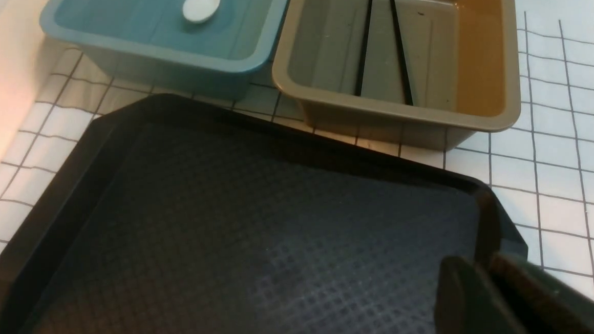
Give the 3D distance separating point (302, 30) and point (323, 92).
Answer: around 10.2 cm
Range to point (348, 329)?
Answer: around 39.7 cm
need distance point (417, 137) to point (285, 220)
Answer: around 15.8 cm
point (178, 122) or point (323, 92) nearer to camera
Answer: point (323, 92)
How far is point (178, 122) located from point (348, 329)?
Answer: around 27.5 cm
